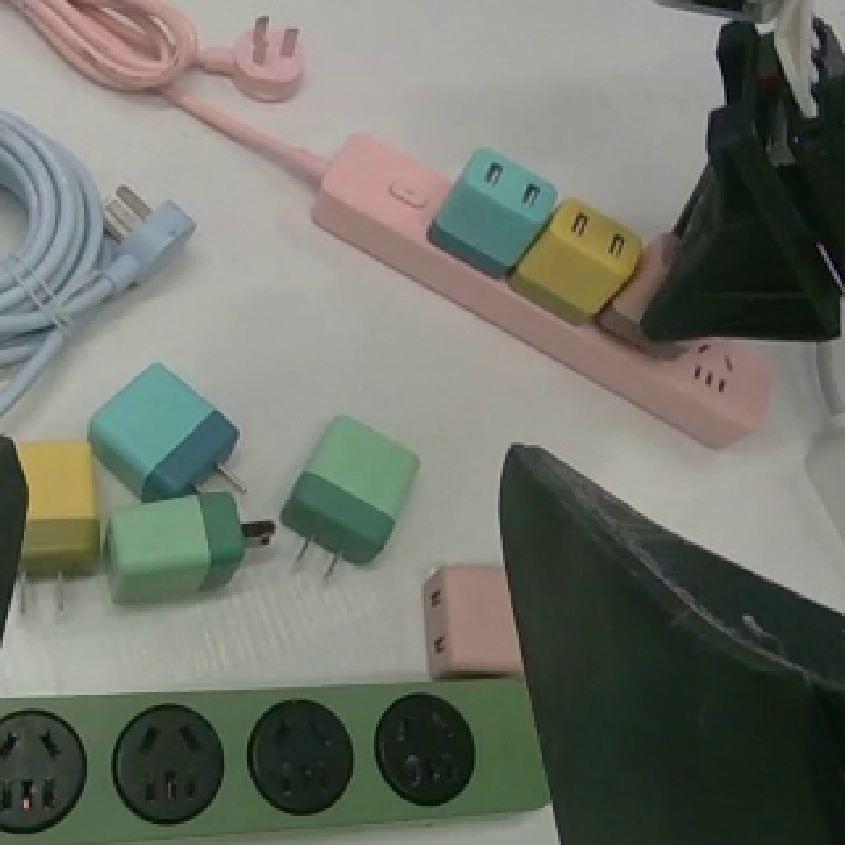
- Which direction word would guide someone correctly about where the green plug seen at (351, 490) is relative to the green power strip seen at (96, 769), right or left?
[1] right [2] left
- 1
- If the arm must stay on the far side of the green power strip seen at (96, 769) from the pink power strip seen at (375, 201), which side of the green power strip seen at (96, 769) should it be on, left or right?
[1] left [2] right
- 1
- Suppose the wrist-camera picture is spun 180 degrees. Of the pink power strip seen at (375, 201) or the green plug, which ends up closer to the image's top?
[1] the pink power strip [2] the green plug
- 2
